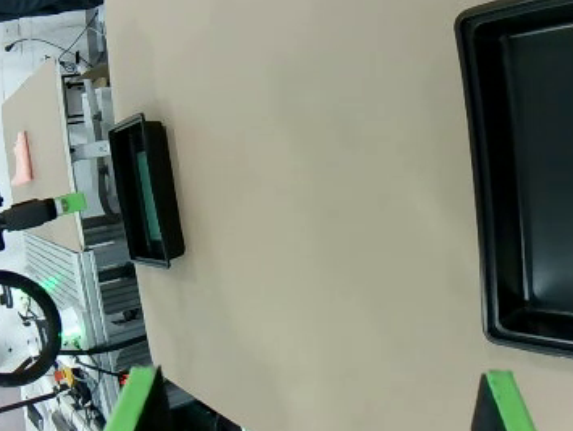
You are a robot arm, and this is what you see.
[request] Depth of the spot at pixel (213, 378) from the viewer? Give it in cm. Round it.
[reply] Approx. 71 cm
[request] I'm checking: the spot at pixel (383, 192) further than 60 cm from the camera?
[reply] Nope
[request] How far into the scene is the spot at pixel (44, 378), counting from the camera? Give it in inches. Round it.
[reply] Approx. 89 in
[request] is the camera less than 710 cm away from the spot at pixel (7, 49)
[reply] Yep
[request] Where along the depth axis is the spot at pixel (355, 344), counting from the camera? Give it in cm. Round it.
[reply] Approx. 47 cm
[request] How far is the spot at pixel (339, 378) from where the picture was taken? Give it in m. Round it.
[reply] Approx. 0.49 m
